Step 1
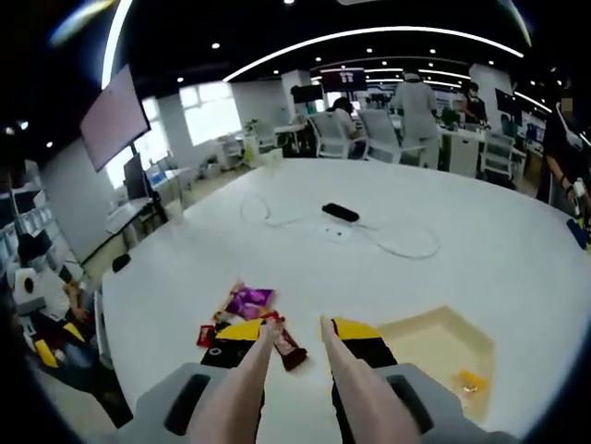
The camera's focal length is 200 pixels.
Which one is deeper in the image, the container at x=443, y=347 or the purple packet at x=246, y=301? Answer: The purple packet.
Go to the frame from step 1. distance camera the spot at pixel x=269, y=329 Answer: 89 mm.
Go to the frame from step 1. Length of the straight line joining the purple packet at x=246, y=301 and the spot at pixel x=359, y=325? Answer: 267 mm.
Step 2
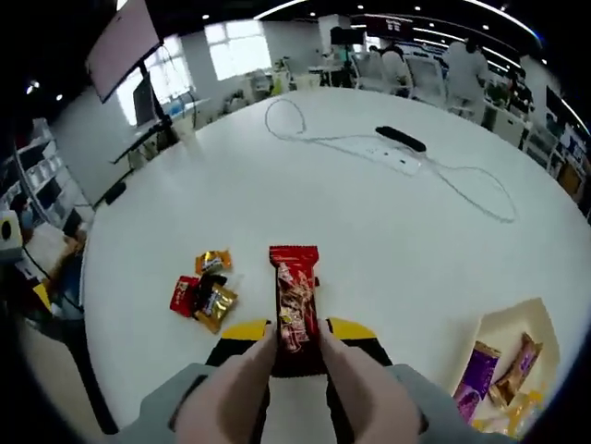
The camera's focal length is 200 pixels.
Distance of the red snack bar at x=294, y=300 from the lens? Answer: 118 mm.
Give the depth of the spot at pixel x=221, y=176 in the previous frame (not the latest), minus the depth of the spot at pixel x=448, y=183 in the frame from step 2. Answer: 4108 mm.
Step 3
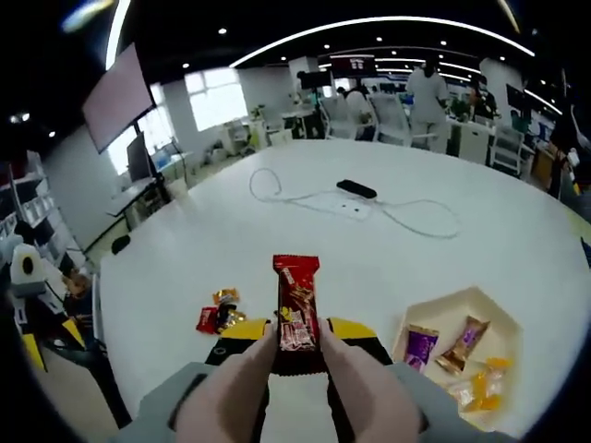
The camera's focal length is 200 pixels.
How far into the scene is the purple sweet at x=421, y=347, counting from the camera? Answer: 152 mm.
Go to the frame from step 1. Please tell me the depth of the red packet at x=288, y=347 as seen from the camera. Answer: 226 mm.
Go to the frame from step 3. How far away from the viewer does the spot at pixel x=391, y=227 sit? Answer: 347 mm.
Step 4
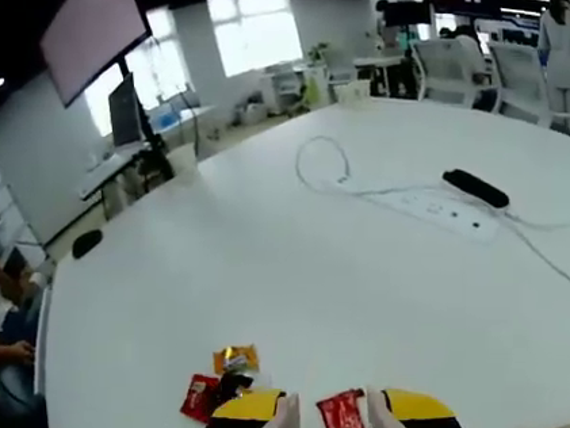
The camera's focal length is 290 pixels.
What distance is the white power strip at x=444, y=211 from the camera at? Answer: 332 mm.
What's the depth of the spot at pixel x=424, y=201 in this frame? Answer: 364 mm.
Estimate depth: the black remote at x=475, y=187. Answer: 337 mm.
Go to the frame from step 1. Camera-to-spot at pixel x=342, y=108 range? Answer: 1835 mm.
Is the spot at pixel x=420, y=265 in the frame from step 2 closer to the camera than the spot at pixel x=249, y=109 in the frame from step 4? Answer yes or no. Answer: Yes.
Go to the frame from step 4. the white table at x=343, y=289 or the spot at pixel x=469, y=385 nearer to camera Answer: The spot at pixel x=469, y=385.
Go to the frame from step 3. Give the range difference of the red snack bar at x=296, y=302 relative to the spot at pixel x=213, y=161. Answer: -4207 mm.
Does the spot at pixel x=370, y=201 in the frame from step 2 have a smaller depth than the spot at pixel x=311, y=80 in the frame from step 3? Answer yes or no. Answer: Yes.
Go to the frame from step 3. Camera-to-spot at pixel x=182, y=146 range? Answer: 3858 mm.
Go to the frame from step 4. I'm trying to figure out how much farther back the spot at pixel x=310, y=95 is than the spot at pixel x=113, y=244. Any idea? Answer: 3407 mm.
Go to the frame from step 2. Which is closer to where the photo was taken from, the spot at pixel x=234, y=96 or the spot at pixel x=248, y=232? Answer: The spot at pixel x=248, y=232.
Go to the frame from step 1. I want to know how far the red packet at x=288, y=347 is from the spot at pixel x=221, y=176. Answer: 4732 mm.
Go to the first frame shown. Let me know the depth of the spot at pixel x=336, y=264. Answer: 375 mm.
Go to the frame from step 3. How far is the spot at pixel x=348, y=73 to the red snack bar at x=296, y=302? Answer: 2888 mm.
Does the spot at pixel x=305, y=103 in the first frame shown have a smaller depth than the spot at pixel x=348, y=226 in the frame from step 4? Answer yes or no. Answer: No.
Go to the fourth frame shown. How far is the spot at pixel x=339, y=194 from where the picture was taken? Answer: 436 mm.
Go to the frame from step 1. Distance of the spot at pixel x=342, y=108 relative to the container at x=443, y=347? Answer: 2249 mm.
